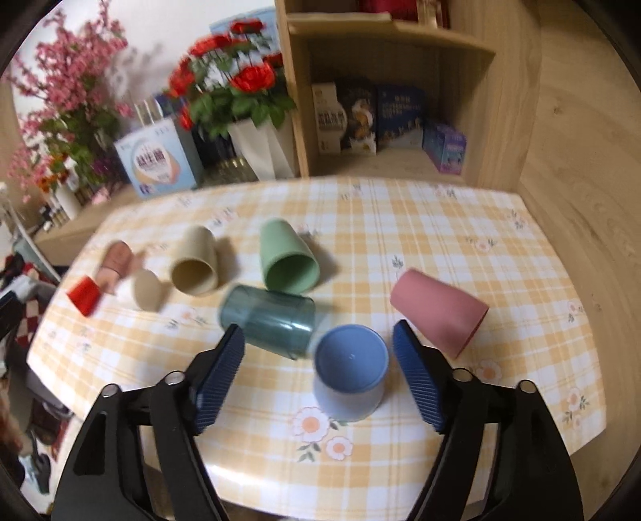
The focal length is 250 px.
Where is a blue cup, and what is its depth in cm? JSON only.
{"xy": [350, 371], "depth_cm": 15.5}
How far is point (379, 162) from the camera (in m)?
0.63
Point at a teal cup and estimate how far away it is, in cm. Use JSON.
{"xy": [273, 320], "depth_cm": 23.2}
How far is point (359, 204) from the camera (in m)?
0.45
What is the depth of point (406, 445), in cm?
18.6
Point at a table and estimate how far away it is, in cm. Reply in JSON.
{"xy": [460, 224], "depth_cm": 39.5}
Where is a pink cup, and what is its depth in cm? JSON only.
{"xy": [438, 313], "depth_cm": 22.4}
